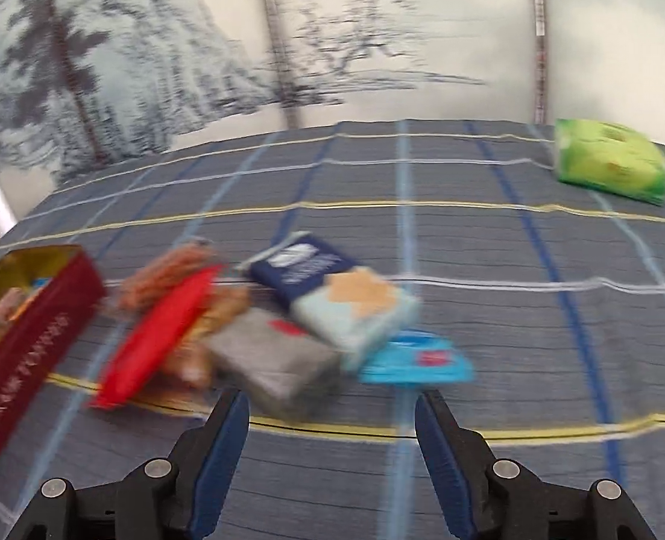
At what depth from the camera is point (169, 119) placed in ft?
2.361

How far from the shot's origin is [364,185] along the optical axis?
1.210 ft

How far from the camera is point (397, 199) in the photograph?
33.6 centimetres

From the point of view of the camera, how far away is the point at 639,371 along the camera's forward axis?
0.497ft

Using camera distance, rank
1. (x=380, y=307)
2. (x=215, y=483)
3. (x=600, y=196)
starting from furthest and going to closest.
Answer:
(x=600, y=196)
(x=380, y=307)
(x=215, y=483)

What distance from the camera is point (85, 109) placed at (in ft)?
2.262

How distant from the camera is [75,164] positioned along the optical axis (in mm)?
779

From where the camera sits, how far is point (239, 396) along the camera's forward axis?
10.3 centimetres

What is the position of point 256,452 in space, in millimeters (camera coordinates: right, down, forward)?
(-36, 86, 157)

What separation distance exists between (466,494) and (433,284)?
0.179 metres

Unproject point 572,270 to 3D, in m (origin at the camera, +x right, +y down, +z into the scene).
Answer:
(0.172, -0.003, 0.227)

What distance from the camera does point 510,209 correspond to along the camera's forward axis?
301mm

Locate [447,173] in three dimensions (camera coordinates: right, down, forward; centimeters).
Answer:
(12.1, -10.3, 37.2)

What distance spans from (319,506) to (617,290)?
0.234 meters

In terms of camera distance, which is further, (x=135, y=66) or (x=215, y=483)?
(x=135, y=66)

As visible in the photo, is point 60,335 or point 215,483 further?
point 60,335

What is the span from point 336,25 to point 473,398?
0.671 metres

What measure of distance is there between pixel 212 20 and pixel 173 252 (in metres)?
0.585

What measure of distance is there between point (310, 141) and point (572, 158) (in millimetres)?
354

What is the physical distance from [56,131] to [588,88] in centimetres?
121.7

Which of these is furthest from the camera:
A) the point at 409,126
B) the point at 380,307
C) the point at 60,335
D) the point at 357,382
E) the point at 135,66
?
the point at 135,66

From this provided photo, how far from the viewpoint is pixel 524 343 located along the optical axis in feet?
0.609

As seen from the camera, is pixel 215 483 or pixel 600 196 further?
pixel 600 196
